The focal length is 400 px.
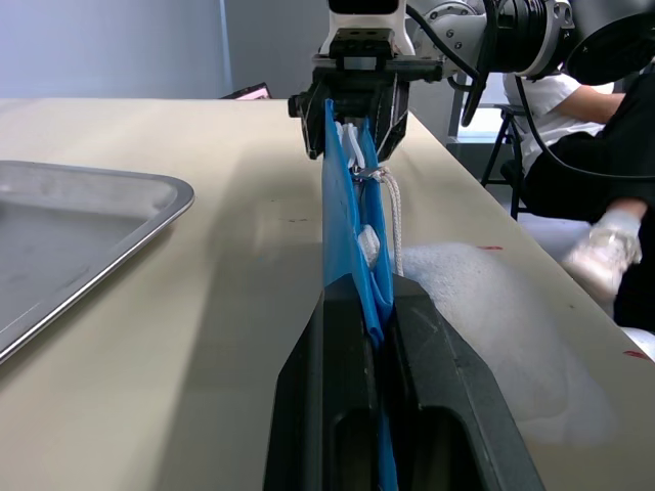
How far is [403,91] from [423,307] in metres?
0.188

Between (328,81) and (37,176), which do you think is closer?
(328,81)

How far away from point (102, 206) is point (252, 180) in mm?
117

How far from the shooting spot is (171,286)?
0.214 m

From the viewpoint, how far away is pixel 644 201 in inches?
32.15

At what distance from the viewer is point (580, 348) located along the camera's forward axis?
0.176 meters

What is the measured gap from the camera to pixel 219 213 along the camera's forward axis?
0.954ft

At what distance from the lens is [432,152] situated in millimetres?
422

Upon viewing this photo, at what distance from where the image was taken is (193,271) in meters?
0.226

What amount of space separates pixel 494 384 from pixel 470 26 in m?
0.297

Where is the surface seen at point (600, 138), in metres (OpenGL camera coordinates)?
(0.621, 0.238, -0.893)

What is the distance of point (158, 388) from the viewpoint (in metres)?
0.156

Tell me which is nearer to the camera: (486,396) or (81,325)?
(486,396)

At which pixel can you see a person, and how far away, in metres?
(583, 133), 0.907 metres

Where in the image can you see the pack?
[344, 205]

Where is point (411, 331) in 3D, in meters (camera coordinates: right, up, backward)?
(0.014, -0.015, -0.067)

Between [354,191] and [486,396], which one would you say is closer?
[486,396]

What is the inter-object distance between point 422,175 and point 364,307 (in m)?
0.314

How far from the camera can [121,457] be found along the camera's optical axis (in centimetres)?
13.1
